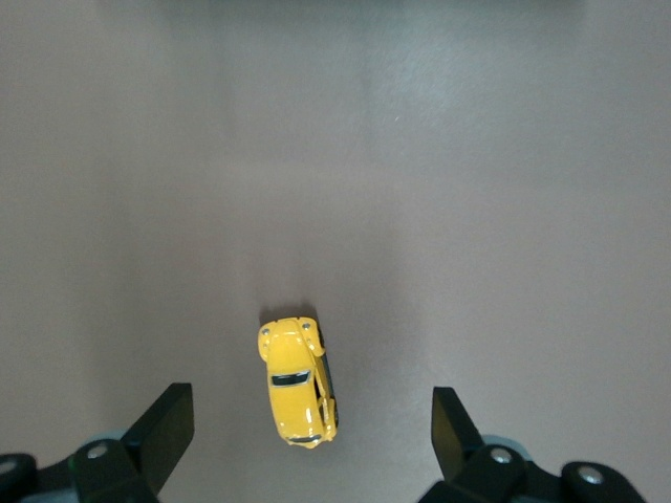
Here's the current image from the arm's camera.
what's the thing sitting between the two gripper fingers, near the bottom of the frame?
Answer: It's a small yellow toy car.
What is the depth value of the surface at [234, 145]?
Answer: 29.9 centimeters
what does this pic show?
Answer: A wrist or gripper camera view of a yellow toy car on a bare grey surface, with black gripper fingers at the lower corners.
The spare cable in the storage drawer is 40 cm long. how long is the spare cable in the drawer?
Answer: 40 cm
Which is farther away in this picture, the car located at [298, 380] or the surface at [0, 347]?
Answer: the surface at [0, 347]
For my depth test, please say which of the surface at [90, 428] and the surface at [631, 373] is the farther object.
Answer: the surface at [90, 428]
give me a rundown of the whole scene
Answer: A yellow toy car sits on a plain grey surface, with its front pointing toward the top of the image. Two black gripper fingers come in from the bottom left and bottom right corners. The rest of the surface is empty apart from some soft shadows and reflections.
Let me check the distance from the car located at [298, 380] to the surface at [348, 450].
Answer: 9.0 centimeters
